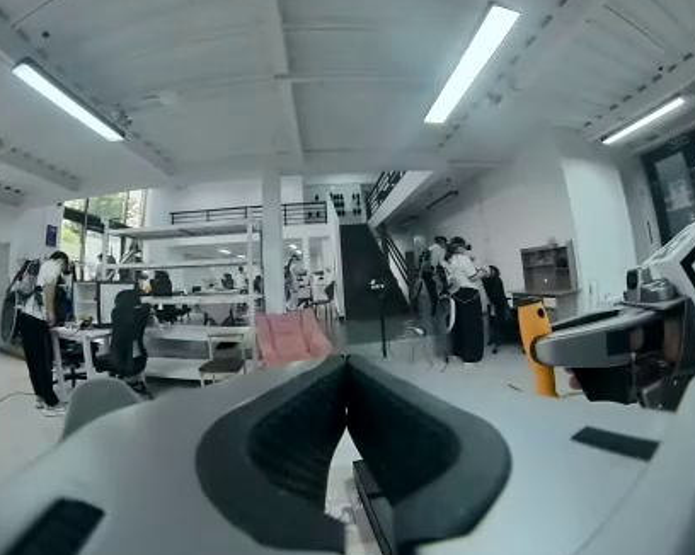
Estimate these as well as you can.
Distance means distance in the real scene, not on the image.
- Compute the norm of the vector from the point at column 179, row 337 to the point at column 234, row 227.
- About 4.7 ft.
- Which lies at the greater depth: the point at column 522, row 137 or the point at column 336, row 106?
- The point at column 522, row 137.
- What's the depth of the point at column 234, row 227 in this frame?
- About 9.2 ft.
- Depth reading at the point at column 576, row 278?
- About 9.1 ft.
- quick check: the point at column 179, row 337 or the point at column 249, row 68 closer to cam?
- The point at column 249, row 68.
